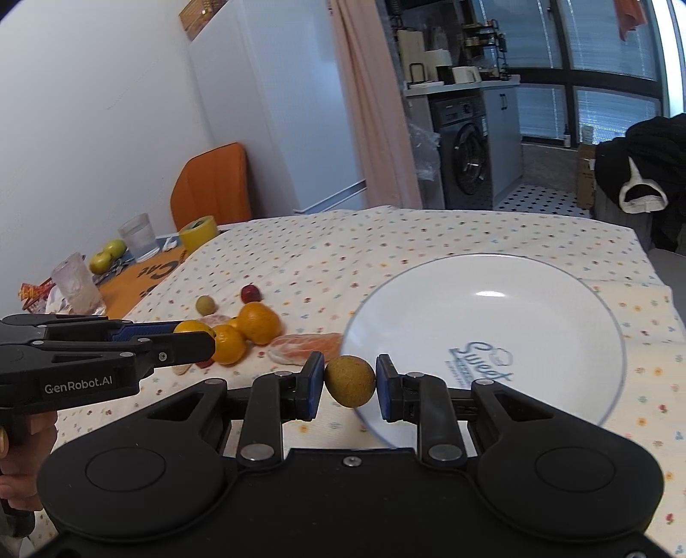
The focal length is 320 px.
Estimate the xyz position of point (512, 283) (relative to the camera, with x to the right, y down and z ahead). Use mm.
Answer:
(141, -1, 259)

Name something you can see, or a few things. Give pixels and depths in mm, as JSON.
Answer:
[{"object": "brown-green round fruit", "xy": [350, 380], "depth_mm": 123}, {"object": "orange chair", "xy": [212, 187], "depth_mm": 1179}, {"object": "plate", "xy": [536, 301], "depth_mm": 241}]

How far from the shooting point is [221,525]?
0.036 metres

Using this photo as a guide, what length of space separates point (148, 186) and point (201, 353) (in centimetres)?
132.9

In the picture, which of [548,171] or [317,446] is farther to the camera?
[548,171]

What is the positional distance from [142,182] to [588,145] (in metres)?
2.744

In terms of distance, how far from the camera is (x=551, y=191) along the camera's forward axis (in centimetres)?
214.4

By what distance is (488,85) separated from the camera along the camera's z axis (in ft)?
5.327

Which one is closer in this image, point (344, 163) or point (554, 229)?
point (554, 229)

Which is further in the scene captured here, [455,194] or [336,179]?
[455,194]

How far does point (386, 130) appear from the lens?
115.1 centimetres

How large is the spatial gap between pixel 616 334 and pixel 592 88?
2.613m

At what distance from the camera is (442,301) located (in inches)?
10.83

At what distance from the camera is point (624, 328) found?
0.203 meters

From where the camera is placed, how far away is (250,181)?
118.9cm

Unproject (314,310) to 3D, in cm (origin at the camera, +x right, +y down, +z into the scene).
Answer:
(-4.0, 2.8, 33.8)

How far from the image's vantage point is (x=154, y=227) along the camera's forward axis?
3.955 feet

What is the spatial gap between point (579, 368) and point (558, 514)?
0.648 feet
